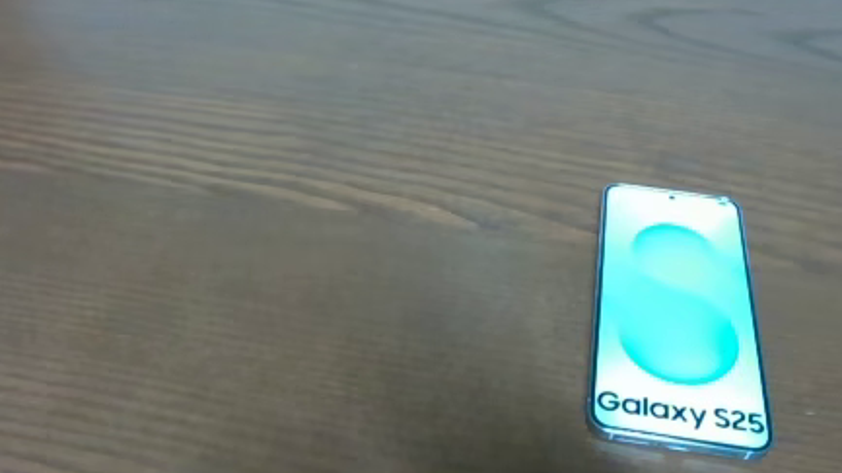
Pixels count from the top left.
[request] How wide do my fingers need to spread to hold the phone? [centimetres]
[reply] 6.9 centimetres
